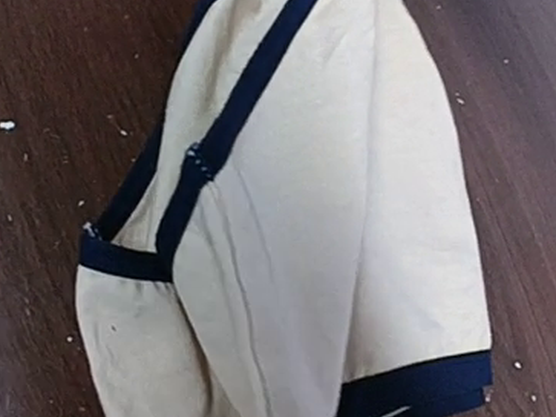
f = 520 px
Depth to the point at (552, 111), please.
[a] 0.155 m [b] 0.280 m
[b]
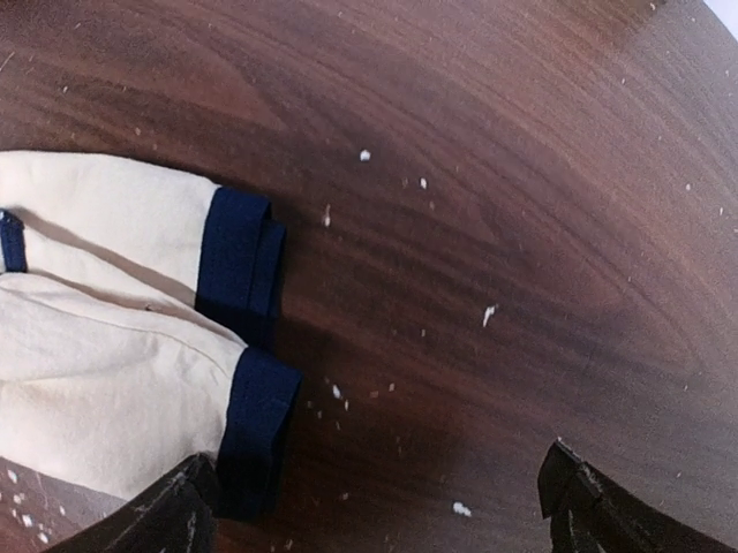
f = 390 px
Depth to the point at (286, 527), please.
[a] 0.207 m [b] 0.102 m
[b]
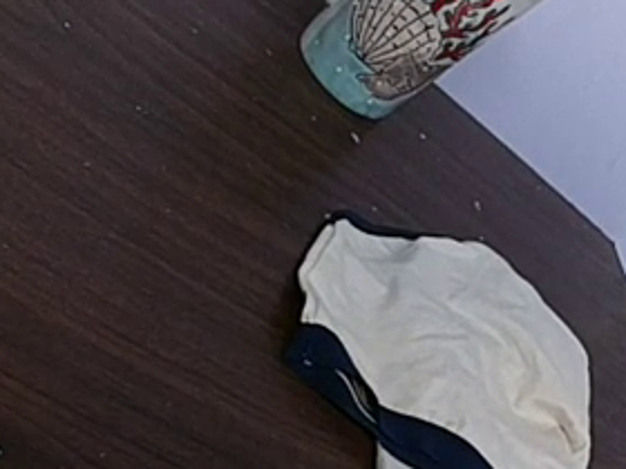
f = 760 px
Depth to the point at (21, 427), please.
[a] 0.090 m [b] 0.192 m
[b]
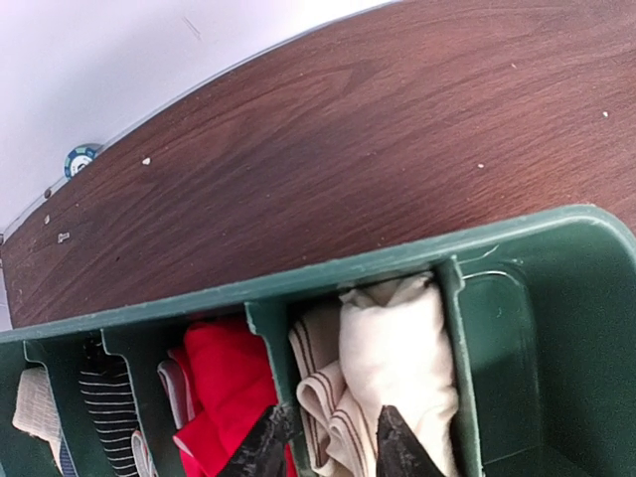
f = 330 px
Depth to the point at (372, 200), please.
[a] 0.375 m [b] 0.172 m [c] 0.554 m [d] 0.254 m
[b]
